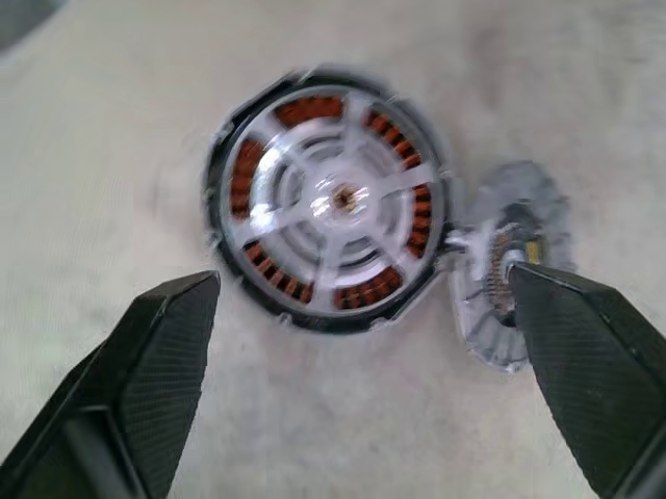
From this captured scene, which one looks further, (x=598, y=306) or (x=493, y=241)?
(x=493, y=241)

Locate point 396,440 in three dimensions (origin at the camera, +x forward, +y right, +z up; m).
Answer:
(0.169, 0.028, -0.080)

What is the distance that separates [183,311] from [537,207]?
0.172m

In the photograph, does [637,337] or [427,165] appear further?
[427,165]

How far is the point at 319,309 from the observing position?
0.506 feet

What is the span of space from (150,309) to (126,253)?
0.256 feet

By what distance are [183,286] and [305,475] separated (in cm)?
11.0

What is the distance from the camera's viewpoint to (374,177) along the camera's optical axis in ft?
0.520

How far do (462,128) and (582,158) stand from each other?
7.9 cm

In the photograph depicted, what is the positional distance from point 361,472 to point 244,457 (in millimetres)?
49

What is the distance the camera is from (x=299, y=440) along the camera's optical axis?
6.12 inches

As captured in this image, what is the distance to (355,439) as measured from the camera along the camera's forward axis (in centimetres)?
16.3

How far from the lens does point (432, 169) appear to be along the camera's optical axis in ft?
0.540

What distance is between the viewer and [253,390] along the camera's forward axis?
0.150 meters

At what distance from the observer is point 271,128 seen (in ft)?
0.483

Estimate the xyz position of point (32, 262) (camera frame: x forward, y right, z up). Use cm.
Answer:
(13.0, -9.5, -0.4)

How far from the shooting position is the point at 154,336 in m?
0.066

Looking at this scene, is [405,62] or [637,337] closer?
[637,337]

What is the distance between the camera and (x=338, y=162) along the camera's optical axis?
154 millimetres

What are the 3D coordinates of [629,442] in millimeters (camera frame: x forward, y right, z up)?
(62, 46, -30)

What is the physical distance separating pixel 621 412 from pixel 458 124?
144 millimetres
